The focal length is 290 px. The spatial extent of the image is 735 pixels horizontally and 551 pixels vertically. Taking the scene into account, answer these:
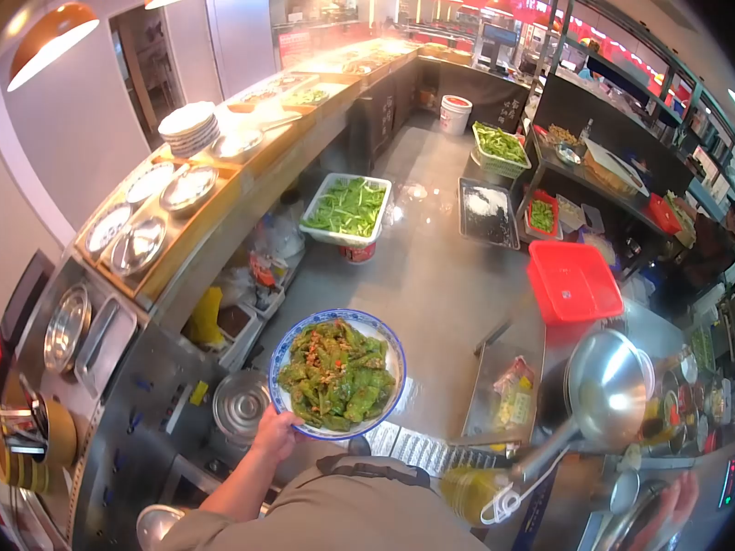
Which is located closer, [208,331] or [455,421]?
[208,331]

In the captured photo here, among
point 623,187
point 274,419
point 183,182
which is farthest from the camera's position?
point 623,187

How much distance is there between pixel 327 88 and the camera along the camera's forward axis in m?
1.325

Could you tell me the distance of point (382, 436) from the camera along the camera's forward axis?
4.014 ft

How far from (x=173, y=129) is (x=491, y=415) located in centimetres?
186.3

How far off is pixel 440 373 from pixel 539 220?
121.6 centimetres

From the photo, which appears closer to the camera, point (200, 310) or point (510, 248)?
point (200, 310)

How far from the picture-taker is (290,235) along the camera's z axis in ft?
5.208

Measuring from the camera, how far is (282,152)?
1.047 m

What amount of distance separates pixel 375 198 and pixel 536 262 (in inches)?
42.22

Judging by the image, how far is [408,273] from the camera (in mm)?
1799

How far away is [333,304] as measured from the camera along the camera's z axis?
5.388 feet

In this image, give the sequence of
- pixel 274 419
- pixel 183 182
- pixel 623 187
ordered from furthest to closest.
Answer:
pixel 623 187 > pixel 183 182 > pixel 274 419

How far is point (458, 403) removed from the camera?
4.362 feet

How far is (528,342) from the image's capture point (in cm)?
130.4

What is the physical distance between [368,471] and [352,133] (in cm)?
166.7

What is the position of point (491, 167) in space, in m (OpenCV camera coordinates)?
(0.826, -0.733, 1.680)

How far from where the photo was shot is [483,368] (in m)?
1.238

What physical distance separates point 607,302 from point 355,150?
163.9 cm

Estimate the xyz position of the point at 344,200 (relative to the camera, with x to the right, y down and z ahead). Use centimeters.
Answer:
(-12.9, -43.2, 158.9)

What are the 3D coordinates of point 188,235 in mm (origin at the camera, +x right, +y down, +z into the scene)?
(-554, -130, 752)

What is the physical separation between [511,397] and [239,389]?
1.216 m

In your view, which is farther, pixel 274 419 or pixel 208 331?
pixel 208 331
